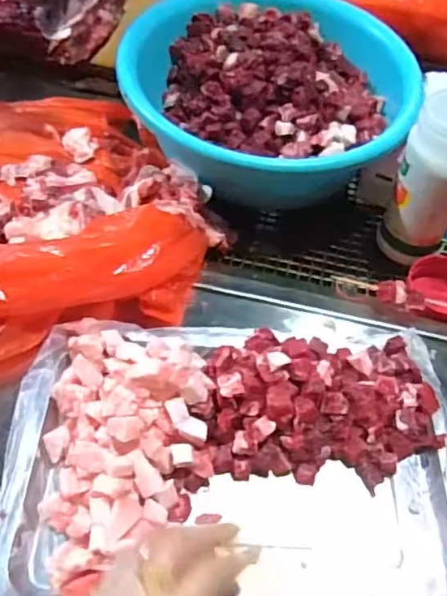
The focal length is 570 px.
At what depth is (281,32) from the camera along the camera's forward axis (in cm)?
55.3

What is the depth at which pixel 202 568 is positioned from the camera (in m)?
0.30

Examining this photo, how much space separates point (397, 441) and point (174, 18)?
483mm

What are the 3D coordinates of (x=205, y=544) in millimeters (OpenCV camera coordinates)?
(-10, 136, 316)

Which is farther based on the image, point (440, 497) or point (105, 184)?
point (105, 184)

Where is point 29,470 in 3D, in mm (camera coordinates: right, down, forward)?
(-132, 118, 394)

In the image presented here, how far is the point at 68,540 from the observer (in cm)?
37.3

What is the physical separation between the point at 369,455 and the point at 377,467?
0.033 ft

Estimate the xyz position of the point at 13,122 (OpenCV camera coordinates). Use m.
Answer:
(-0.218, -0.182, 0.596)

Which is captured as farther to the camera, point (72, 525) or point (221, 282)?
point (221, 282)

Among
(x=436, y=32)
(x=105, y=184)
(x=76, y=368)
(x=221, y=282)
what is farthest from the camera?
(x=436, y=32)

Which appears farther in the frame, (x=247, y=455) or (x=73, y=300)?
(x=73, y=300)

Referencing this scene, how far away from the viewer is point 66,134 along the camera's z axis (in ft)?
1.95

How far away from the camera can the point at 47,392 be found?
42.1cm

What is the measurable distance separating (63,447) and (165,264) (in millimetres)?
160

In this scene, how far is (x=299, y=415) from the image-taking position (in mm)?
398

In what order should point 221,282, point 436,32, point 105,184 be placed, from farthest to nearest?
point 436,32 > point 105,184 > point 221,282

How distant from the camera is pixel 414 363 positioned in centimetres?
43.6

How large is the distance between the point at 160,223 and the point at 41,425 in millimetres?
180

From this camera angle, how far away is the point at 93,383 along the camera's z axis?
42.4cm

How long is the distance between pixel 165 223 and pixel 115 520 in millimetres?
230

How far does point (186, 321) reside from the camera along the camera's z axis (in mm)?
500
